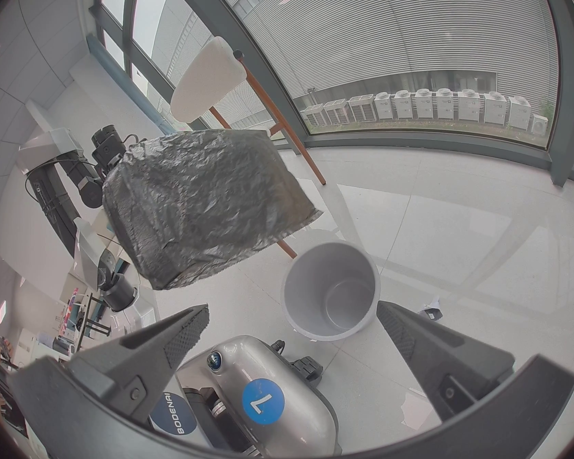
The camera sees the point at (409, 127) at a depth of 67 cm.
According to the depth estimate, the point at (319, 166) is 99 cm from the camera.
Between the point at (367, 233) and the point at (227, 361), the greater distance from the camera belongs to the point at (367, 233).
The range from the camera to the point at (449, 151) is 55 cm.
